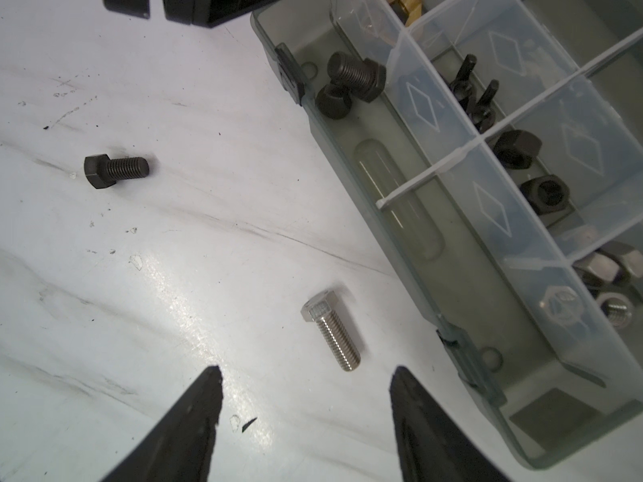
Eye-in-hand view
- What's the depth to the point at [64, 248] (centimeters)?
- about 21.2 cm
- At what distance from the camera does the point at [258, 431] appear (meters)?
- about 0.195 m
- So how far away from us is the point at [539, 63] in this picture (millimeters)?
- about 167 mm
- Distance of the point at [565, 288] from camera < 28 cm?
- yes
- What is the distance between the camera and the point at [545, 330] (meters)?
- about 0.188 m
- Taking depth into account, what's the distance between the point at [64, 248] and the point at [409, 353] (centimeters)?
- about 28.5 cm
